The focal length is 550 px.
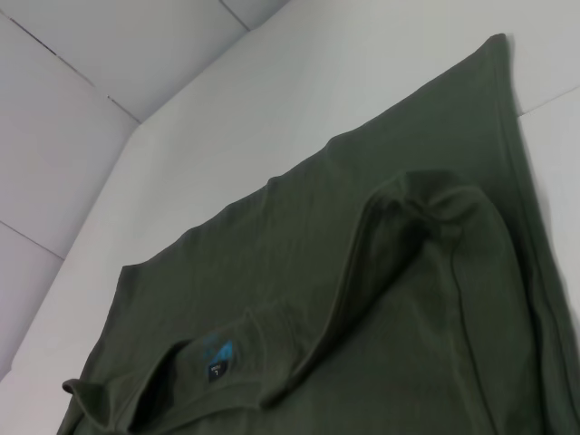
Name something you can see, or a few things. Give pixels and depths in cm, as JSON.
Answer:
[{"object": "matching hump", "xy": [426, 208], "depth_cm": 31.6}, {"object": "label", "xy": [218, 356], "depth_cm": 42.8}]

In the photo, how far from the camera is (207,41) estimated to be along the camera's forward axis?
1044 mm

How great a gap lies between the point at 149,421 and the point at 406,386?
237 millimetres

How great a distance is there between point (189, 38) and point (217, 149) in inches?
15.16

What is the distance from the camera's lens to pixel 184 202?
733mm

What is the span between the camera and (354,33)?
65.1 centimetres

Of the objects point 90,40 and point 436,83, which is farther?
point 90,40

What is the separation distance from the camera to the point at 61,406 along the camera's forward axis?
63.1 centimetres

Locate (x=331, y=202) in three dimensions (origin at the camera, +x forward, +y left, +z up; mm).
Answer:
(462, -30, 14)

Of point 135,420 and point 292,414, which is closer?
point 292,414

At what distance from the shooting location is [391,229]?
1.095ft

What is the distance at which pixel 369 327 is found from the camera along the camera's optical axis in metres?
0.337

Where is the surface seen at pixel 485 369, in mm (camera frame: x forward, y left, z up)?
(266, -91, -72)

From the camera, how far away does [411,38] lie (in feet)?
1.762

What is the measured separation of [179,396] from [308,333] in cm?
13.1

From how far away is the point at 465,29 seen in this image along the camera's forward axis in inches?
18.64

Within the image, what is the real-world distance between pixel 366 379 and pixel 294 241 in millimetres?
175

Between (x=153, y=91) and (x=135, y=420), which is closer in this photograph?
(x=135, y=420)
